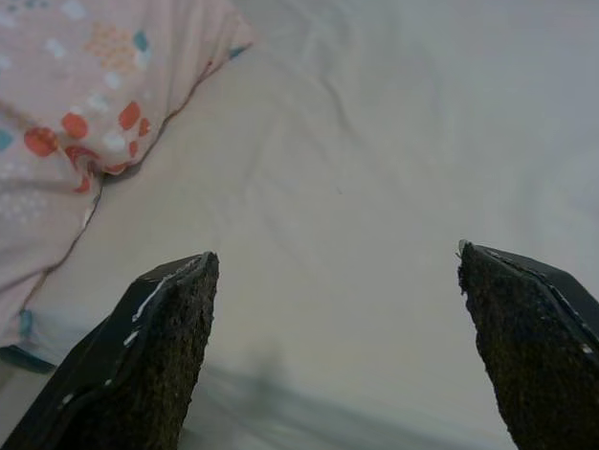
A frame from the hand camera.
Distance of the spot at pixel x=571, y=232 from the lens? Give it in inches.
15.3 in
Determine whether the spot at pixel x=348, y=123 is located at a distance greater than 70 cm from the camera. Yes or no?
No
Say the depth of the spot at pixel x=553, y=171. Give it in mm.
438 mm
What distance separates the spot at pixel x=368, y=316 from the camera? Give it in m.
0.349 m
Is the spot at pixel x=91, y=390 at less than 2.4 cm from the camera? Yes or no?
No
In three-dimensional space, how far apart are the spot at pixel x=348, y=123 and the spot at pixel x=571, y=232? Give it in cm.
28.0 cm
